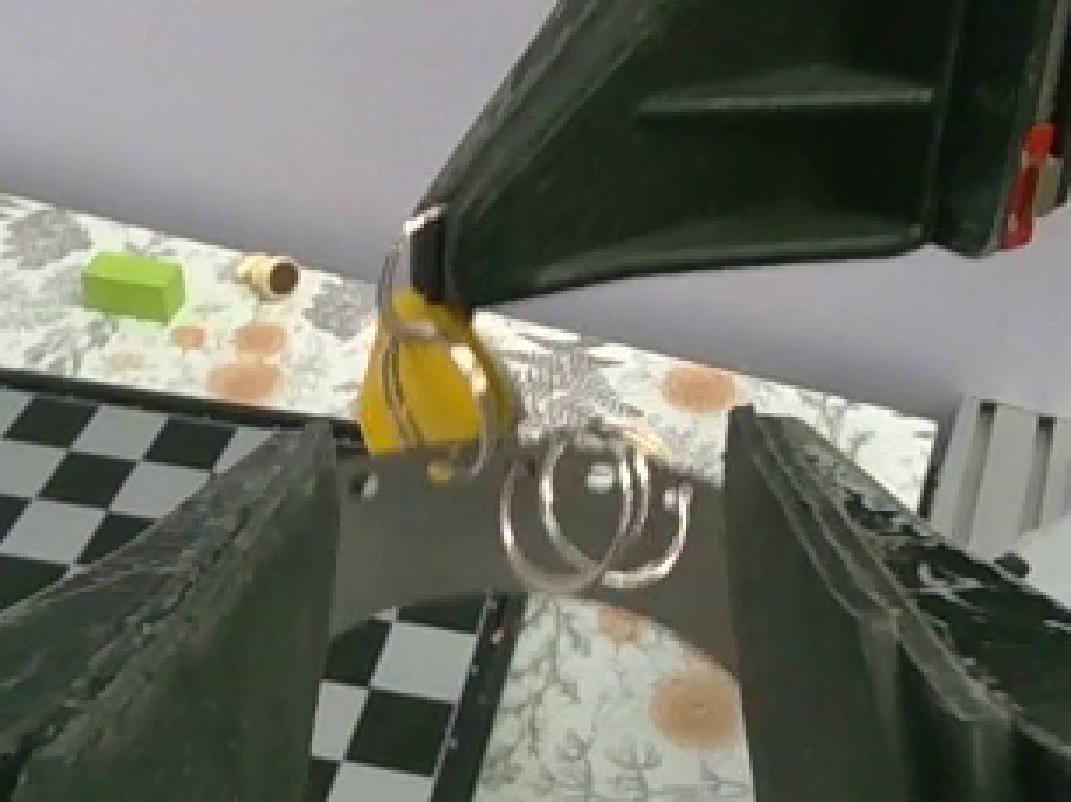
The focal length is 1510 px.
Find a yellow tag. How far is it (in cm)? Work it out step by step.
Position in the image: (449, 379)
Edges: (437, 306), (437, 446)
Size in the image = 446 - 306 = 140 px
Real size ~ 2.0 cm
Distance from the camera = focal length * real size / size in the image = 1510 * 2.0 / 140 = 21.6 cm
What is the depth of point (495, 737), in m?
0.599
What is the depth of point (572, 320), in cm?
84.4
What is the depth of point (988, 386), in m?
0.791
